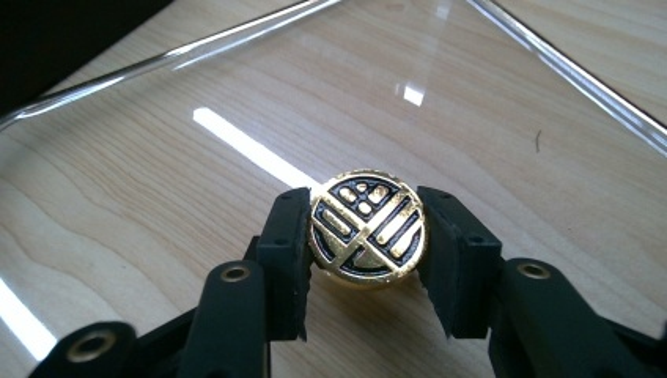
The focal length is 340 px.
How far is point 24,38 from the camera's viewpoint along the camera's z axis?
0.484 feet

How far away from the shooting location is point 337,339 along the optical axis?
107mm

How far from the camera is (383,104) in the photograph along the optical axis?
0.488 feet

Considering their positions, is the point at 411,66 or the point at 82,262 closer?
the point at 82,262

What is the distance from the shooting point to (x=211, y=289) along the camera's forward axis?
61 millimetres

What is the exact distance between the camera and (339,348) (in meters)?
0.106

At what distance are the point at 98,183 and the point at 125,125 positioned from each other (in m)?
0.030

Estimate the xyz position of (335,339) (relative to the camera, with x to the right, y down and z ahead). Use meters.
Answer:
(0.001, 0.047, 0.107)

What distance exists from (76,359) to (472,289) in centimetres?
6.8

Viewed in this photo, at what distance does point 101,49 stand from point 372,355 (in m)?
0.192

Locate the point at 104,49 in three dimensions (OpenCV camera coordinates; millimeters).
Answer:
(-118, -72, 175)

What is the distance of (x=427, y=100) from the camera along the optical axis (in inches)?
5.84

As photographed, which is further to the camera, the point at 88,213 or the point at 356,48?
the point at 356,48

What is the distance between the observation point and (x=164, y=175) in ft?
0.456

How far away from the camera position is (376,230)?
0.251 feet

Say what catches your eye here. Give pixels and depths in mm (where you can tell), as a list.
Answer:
- round gold-and-black coin [367, 229]: 77 mm
- clear tray [551, 71]

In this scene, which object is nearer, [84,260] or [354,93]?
[84,260]

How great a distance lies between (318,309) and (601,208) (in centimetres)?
10.6
